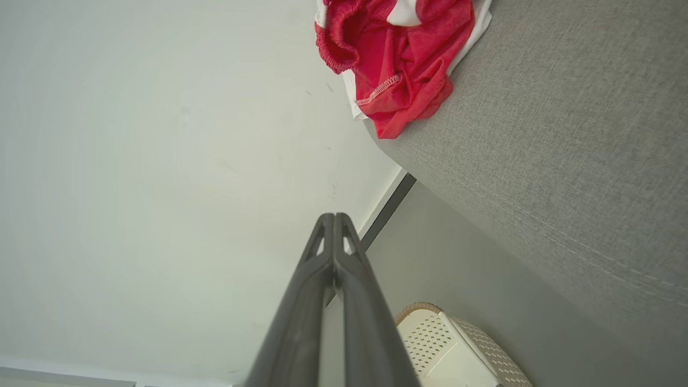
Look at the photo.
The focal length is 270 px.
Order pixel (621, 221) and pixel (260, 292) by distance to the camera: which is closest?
pixel (621, 221)

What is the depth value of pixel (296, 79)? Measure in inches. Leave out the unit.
21.5

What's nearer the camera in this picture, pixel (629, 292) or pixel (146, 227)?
pixel (629, 292)

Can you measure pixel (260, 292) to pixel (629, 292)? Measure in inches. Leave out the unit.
33.3

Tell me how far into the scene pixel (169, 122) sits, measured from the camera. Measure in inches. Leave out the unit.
21.0

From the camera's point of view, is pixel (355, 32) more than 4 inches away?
yes

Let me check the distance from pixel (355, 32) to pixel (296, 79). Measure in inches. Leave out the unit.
13.0

